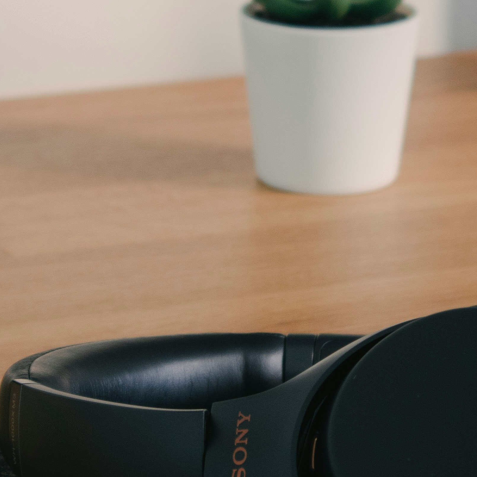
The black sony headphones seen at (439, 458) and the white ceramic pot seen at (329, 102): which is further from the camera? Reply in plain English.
Out of the black sony headphones seen at (439, 458) and the white ceramic pot seen at (329, 102), the one further from the camera is the white ceramic pot.
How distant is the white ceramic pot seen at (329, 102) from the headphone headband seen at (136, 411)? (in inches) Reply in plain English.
The headphone headband seen at (136, 411) and the white ceramic pot seen at (329, 102) sit about 11.8 in from each other.
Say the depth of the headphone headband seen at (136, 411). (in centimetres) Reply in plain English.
In camera coordinates, the headphone headband seen at (136, 411) has a depth of 62.5 cm.
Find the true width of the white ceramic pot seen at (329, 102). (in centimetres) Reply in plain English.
The span of the white ceramic pot seen at (329, 102) from edge to edge is 6.1 cm.
